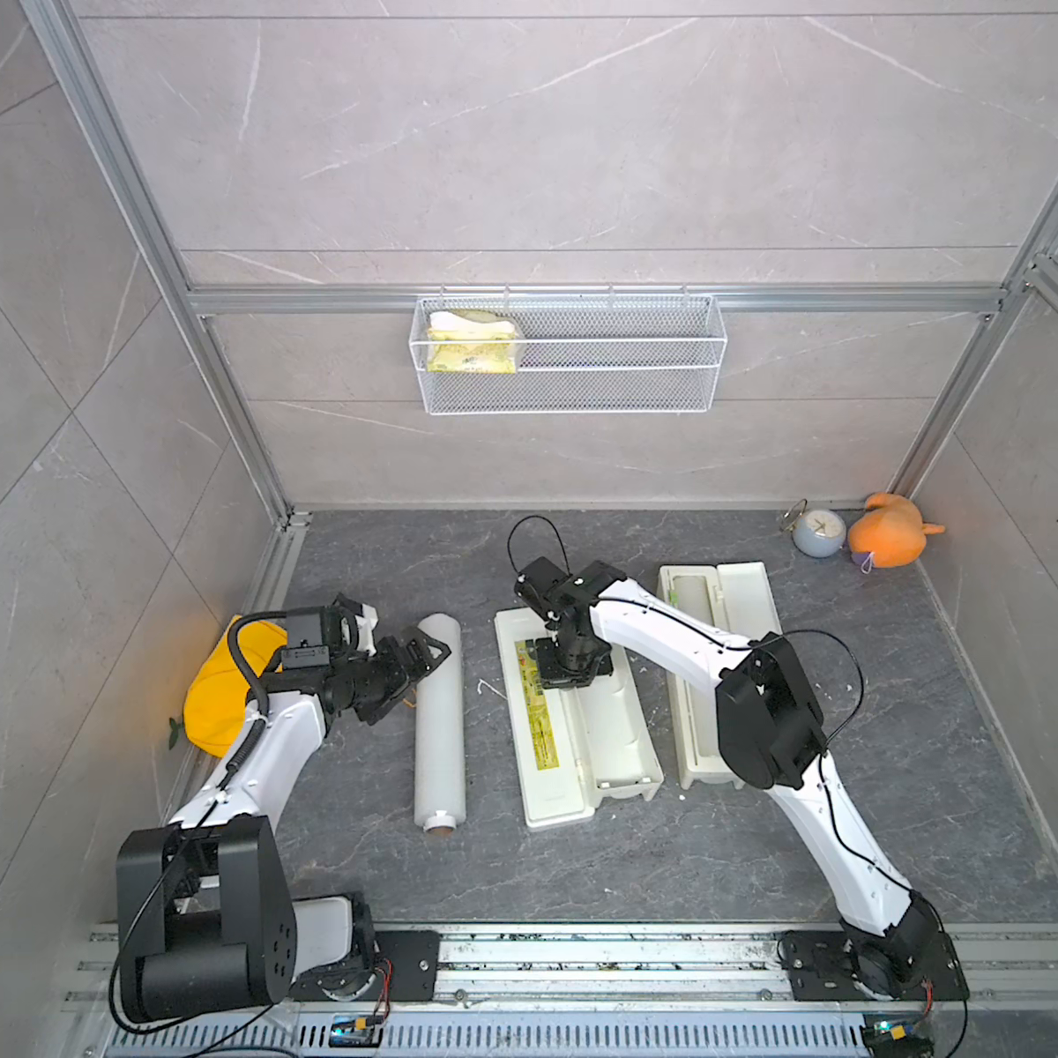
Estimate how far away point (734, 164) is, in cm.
80.8
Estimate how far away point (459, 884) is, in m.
0.812
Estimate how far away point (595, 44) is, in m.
0.714
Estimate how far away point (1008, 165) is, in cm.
81.4
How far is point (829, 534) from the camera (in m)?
1.136
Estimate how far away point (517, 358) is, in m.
0.889
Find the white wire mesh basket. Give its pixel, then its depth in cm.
(507, 353), 88.4 cm
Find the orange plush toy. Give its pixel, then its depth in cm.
(891, 528), 109.3 cm
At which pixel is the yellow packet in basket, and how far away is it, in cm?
(458, 341), 88.5 cm
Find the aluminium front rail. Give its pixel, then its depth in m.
(485, 967), 0.763 m
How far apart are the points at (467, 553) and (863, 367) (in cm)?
73.3
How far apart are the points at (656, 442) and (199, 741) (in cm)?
87.7
